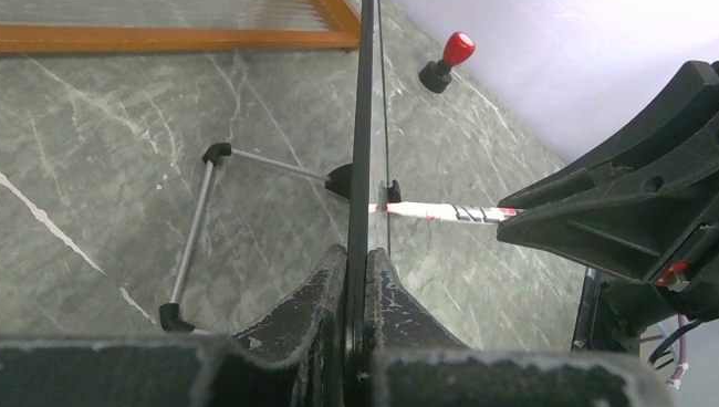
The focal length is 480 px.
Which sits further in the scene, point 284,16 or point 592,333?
point 284,16

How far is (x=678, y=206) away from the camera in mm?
215

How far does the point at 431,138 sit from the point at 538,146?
0.771 ft

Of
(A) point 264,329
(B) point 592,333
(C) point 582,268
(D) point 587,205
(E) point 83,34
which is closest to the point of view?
(A) point 264,329

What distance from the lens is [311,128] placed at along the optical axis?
459 mm

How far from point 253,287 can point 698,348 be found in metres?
0.595

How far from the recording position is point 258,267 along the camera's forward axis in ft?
1.130

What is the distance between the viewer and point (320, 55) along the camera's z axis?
538 mm

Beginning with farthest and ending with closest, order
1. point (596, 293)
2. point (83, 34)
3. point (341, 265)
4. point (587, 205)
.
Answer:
point (596, 293), point (83, 34), point (587, 205), point (341, 265)

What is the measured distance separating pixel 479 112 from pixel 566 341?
0.332m

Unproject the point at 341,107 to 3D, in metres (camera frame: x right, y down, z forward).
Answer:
(-0.019, -0.101, 0.504)

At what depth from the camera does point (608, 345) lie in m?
0.492

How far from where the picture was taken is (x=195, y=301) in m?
0.306

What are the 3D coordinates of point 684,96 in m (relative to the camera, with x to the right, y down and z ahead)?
(0.149, -0.049, 0.211)

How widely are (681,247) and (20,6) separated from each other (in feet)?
1.531

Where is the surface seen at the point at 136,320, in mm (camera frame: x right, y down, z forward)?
(-130, 68, 282)

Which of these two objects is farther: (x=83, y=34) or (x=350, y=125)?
(x=350, y=125)

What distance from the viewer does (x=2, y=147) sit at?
299mm

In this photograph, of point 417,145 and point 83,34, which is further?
point 417,145

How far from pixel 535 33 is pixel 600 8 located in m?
0.093

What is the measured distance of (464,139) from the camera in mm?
601

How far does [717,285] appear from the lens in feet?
1.394

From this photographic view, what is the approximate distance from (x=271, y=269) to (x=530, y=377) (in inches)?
12.85
